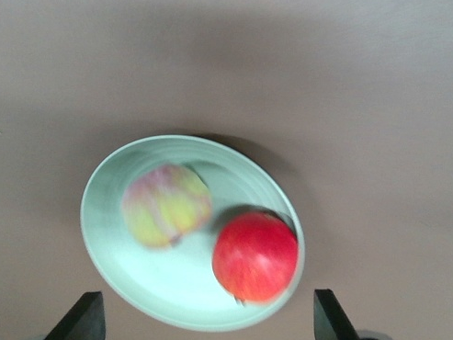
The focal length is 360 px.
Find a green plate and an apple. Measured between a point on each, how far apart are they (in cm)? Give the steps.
Green plate: pixel (170, 284), depth ≈ 39.7 cm
Apple: pixel (255, 248), depth ≈ 29.4 cm
Difference in the image plane ≈ 11.0 cm
Depth difference = 39.7 - 29.4 = 10.3 cm
Total distance = √(difference in the image plane² + depth difference²) = √(11.0² + 10.3²) = 15.1 cm
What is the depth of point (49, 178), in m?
0.386
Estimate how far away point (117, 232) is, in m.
0.380
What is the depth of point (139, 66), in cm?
31.4
